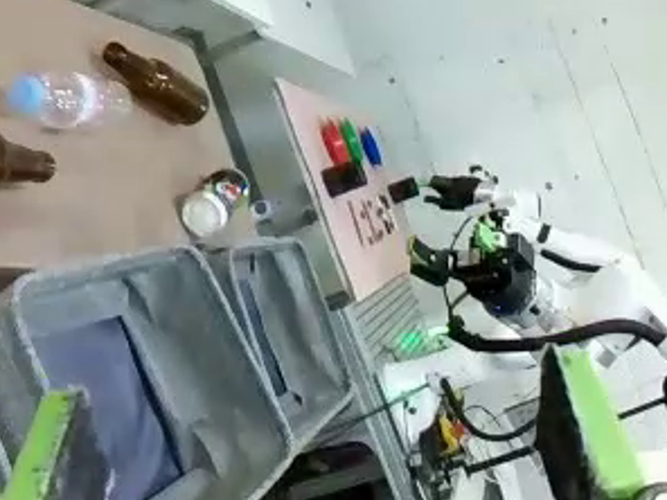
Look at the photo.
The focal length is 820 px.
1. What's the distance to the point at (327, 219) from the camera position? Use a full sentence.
From the viewpoint of this photo, the point at (327, 219) is 6.8 feet away.
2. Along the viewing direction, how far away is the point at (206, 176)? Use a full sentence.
The distance from the camera to the point at (206, 176) is 3.5 feet.
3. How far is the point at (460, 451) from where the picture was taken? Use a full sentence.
The camera sees the point at (460, 451) at a depth of 8.3 feet.
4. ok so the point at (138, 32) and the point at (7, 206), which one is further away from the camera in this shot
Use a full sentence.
Checking the point at (138, 32) against the point at (7, 206), the farther from the camera turns out to be the point at (138, 32).
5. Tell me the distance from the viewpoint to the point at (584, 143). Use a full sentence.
The range from the camera to the point at (584, 143) is 12.1 feet.
